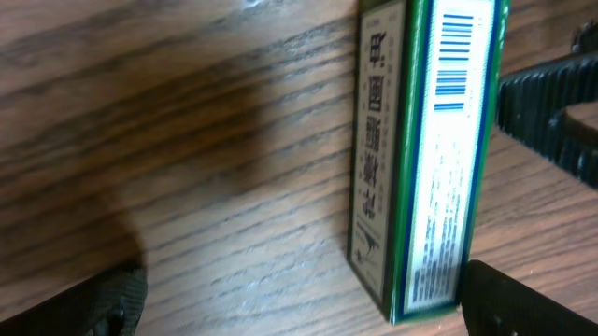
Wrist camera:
In the wrist camera image, the vertical offset of the slim green box at pixel (431, 40) from the gripper's pointing line is 68 mm up.
In image space, the end effector points at the barcode at pixel (458, 23) after moving up.
The approach depth from the fingertips to the barcode at pixel (458, 23) is about 6 mm.
The TCP must translate sideways to align with the slim green box at pixel (431, 40), by 31 mm right.
For the fingers to line up with the barcode at pixel (458, 23), the hand should shift 37 mm right.
